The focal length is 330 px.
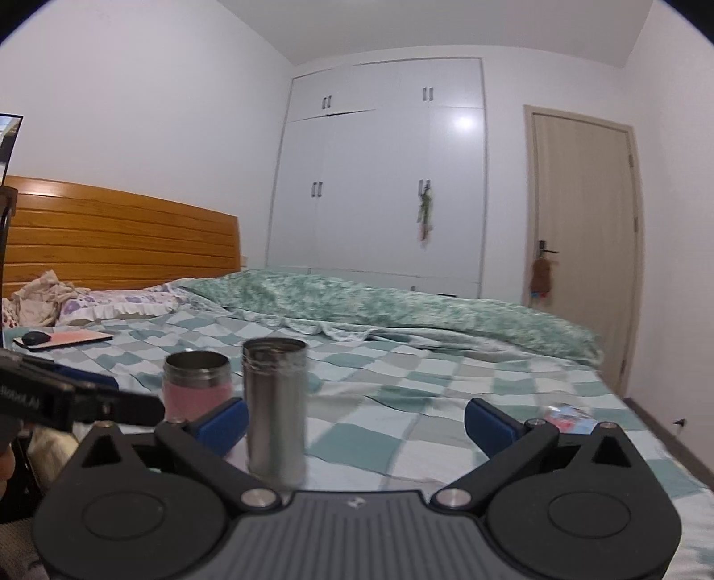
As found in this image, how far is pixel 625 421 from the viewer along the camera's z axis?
40.6cm

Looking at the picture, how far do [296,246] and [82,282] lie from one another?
5.573 feet

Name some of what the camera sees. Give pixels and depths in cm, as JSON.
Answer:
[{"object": "wooden headboard", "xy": [121, 241], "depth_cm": 132.0}]

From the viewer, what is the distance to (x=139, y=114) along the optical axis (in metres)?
1.294

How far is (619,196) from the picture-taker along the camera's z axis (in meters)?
1.668

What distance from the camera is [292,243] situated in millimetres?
2593

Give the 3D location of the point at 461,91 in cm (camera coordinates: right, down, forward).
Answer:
(78.3, -175.5, 199.2)

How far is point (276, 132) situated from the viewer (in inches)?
97.95

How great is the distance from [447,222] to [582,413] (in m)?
2.015

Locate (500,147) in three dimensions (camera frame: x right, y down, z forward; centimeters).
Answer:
(100.3, -122.9, 195.5)

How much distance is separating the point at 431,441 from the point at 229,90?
2.587 m

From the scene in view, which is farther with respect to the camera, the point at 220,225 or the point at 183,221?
the point at 220,225

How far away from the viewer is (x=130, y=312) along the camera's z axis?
1.030m

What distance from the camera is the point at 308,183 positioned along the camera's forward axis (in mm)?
2501

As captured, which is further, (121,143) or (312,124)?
(312,124)

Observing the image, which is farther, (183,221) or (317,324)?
(183,221)

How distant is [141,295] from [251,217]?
1461 mm

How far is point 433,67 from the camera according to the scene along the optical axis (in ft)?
6.678
